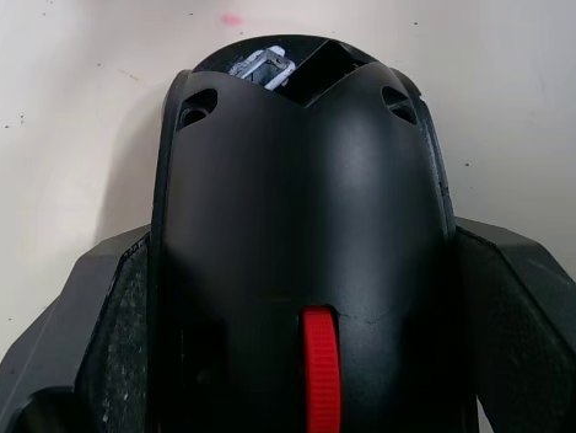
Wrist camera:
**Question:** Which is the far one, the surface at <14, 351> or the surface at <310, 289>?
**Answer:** The surface at <310, 289>.

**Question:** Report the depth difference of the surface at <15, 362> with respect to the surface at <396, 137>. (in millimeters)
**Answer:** -39 millimetres.

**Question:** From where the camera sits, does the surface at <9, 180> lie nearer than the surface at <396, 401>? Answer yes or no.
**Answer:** No.

